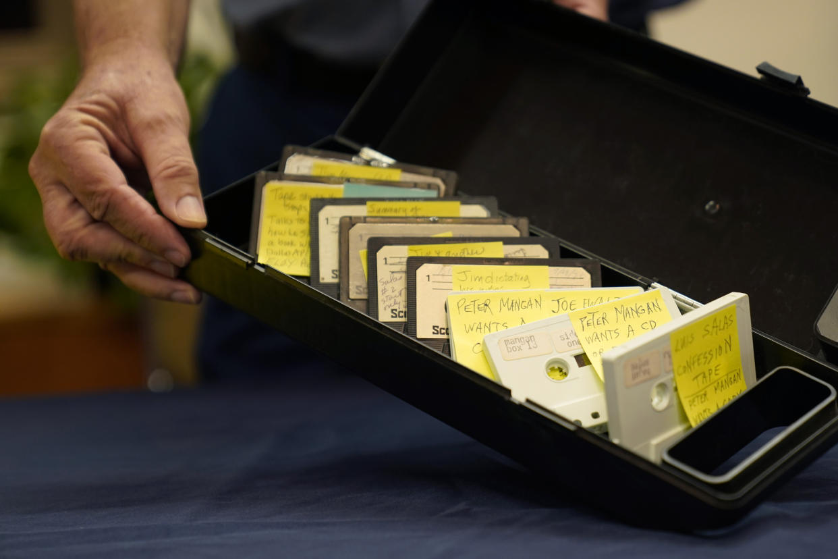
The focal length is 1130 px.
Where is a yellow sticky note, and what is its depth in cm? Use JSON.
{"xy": [707, 364], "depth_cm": 57.2}
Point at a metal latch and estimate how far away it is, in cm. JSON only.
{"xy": [783, 80], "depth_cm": 68.7}
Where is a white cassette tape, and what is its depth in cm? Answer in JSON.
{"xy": [656, 382], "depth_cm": 55.1}
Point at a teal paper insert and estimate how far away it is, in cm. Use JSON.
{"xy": [385, 191], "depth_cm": 75.6}
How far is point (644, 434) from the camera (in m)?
0.549
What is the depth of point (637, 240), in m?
0.726
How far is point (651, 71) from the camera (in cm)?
77.2
